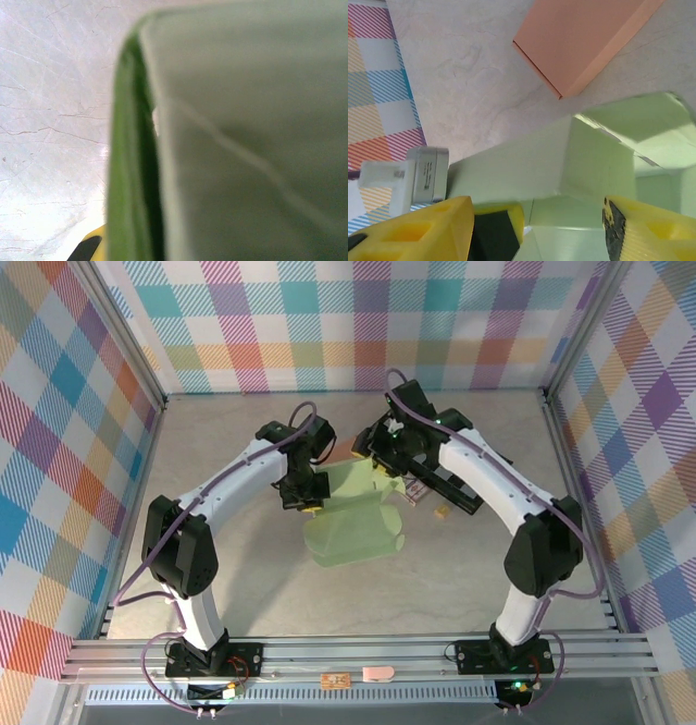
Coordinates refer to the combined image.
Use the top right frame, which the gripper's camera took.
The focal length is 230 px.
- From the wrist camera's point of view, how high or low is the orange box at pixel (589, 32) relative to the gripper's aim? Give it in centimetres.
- From the hand camera's perspective, the orange box at pixel (589, 32) is offset from the gripper centerline by 5.0 cm up.
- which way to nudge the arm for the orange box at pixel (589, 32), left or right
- From the hand's current position, the orange box at pixel (589, 32) is to the right.
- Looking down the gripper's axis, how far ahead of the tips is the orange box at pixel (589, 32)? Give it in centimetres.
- The axial distance from the jaws to the orange box at pixel (589, 32) is 18.2 cm.
